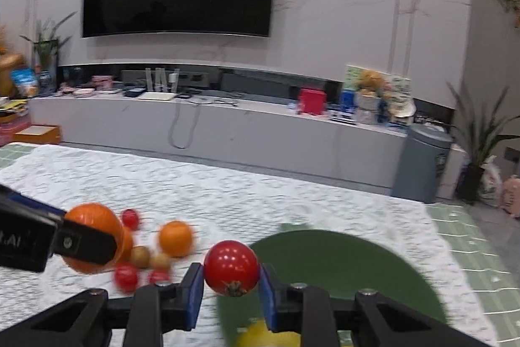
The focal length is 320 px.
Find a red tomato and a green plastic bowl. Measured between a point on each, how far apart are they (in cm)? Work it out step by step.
Red tomato: at (231, 268), depth ~ 14.0 cm
Green plastic bowl: at (354, 271), depth ~ 30.1 cm
Difference across the image ~ 13.4 cm
Depth difference = 30.1 - 14.0 = 16.1 cm
Straight-line distance = sqrt(difference across the image**2 + depth difference**2) = sqrt(13.4**2 + 16.1**2) = 20.9 cm
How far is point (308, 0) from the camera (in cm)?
147.1
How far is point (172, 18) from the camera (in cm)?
157.8
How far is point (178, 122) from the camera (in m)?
1.680
